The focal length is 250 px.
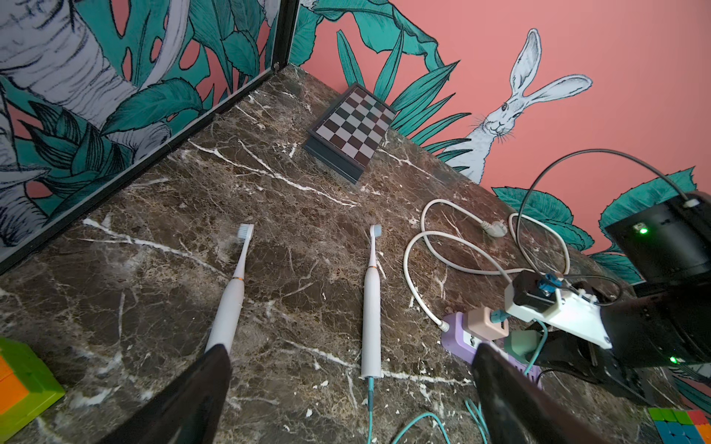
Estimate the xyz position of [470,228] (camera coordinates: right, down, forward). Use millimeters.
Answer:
(269, 26, 550)

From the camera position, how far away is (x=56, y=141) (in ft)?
0.864

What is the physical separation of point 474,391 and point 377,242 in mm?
245

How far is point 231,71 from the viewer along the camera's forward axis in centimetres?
48.6

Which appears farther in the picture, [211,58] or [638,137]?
[638,137]

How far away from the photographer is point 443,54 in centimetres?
52.1

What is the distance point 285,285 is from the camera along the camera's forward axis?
0.330 meters

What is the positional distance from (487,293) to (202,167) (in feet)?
1.745

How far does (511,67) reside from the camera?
1.644 feet

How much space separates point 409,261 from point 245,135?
351 millimetres

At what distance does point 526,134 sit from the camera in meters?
0.574

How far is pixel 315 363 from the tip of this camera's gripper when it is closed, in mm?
236

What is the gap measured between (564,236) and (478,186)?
320mm

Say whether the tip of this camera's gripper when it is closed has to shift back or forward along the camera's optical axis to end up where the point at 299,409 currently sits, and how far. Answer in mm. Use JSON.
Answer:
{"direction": "forward", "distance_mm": 173}

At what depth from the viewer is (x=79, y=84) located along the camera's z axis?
0.845 ft

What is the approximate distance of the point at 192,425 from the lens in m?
0.078

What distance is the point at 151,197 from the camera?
32.0 centimetres

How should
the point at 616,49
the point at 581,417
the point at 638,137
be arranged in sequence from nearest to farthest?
1. the point at 581,417
2. the point at 616,49
3. the point at 638,137

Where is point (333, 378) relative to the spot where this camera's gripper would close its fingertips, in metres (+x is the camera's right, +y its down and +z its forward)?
(-0.018, 0.132, 0.201)

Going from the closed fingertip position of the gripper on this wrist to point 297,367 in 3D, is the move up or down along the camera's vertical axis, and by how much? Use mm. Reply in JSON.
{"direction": "down", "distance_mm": 114}

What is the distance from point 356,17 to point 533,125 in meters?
0.449

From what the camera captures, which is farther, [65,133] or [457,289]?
[457,289]

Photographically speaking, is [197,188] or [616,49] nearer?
[197,188]

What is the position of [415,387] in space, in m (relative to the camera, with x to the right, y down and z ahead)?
(0.087, 0.213, 0.328)

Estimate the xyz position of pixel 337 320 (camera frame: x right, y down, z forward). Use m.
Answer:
(-0.016, 0.132, 0.332)

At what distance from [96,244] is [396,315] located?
14.82 inches

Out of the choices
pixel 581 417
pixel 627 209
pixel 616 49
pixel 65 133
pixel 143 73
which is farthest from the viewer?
pixel 627 209
